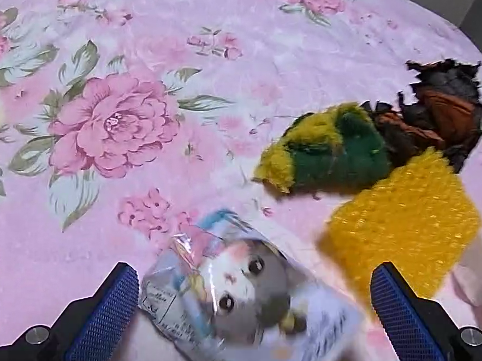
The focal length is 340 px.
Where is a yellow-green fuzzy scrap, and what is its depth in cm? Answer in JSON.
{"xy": [323, 156], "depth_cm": 16.3}
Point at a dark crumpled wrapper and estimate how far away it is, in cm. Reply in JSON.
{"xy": [444, 107], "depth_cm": 17.3}
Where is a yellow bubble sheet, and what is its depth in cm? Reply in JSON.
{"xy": [405, 233], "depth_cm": 14.5}
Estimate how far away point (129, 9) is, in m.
0.238
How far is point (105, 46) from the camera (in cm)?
20.7
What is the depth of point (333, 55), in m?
0.266
